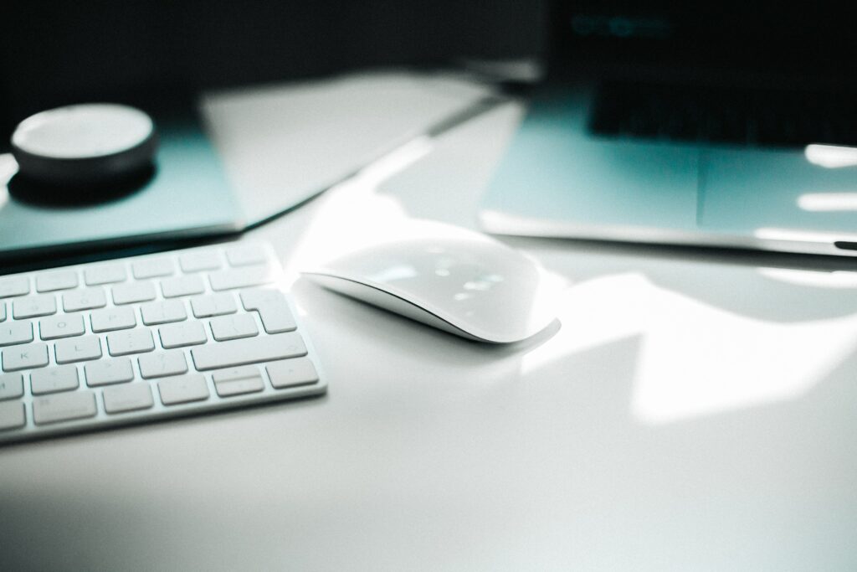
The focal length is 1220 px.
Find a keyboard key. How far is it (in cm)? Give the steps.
Pixel: (248, 351)
Opposite edges: (192, 358), (302, 343)
Size in the image = √((302 - 192)² + (358 - 343)²) = 111 px
True size ≈ 4.1 cm
Depth = focal length × true size / size in the image = 1220 × 4.1 / 111 = 45.1 cm
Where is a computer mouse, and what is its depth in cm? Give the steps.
Pixel: (449, 282)
Opposite edges: (305, 272), (552, 301)
Size in the image = √((552 - 305)² + (301 - 272)²) = 249 px
True size ≈ 9.6 cm
Depth = focal length × true size / size in the image = 1220 × 9.6 / 249 = 47.0 cm
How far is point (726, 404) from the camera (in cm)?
43.9
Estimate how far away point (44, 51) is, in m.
0.688
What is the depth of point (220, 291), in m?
0.482
